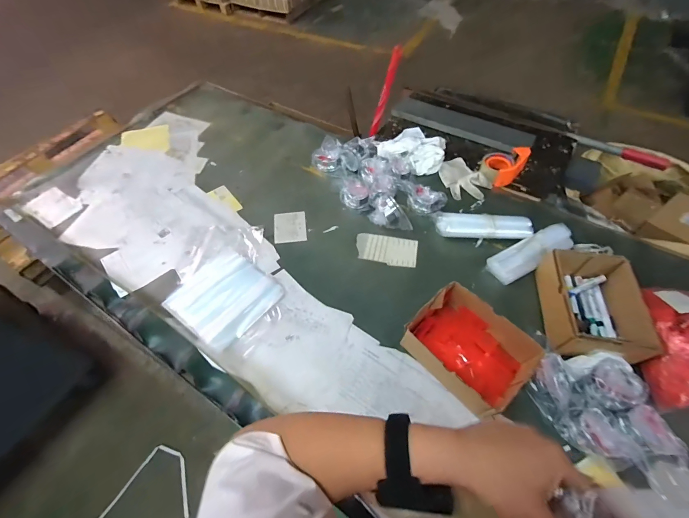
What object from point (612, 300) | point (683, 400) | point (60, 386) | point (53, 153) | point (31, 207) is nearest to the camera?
point (683, 400)

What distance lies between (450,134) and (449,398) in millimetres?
821

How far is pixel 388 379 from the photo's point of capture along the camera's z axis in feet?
2.030

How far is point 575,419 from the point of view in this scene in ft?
1.769

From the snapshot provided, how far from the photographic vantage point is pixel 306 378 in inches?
24.66

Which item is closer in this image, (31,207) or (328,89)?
(31,207)

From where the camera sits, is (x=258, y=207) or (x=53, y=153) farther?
(x=53, y=153)

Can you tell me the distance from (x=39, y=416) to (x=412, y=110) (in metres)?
1.771

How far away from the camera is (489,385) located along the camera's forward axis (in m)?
0.574

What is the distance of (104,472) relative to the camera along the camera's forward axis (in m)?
1.274

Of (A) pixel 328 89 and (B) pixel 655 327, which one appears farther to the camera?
(A) pixel 328 89

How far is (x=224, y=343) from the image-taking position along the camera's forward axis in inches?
26.10

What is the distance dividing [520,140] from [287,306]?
34.24 inches

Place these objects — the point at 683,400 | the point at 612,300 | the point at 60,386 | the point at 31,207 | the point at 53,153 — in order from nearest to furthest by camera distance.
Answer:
the point at 683,400, the point at 612,300, the point at 31,207, the point at 60,386, the point at 53,153

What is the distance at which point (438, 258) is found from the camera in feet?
2.612

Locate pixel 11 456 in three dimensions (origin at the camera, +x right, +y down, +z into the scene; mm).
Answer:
(-1178, 695, 1121)

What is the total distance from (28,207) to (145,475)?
104.4 cm

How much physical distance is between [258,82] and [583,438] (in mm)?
2458

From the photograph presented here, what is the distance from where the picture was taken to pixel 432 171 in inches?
36.14

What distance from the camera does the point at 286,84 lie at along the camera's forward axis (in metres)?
2.199

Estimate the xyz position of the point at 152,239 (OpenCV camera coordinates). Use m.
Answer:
(-0.505, -0.051, 0.835)

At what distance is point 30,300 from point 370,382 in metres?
1.908

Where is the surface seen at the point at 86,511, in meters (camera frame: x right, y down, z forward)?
(-0.976, 0.951, 1.199)
